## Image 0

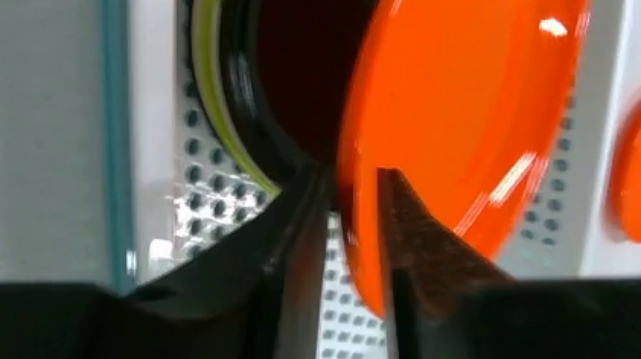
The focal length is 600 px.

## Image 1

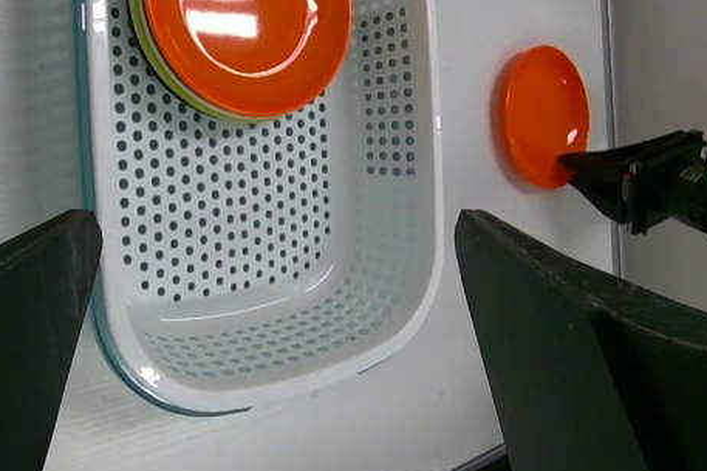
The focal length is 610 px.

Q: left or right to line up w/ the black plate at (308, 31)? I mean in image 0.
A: Pretty sure it's left.
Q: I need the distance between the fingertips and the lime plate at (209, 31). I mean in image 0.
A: About 0.085 m from the lime plate at (209, 31).
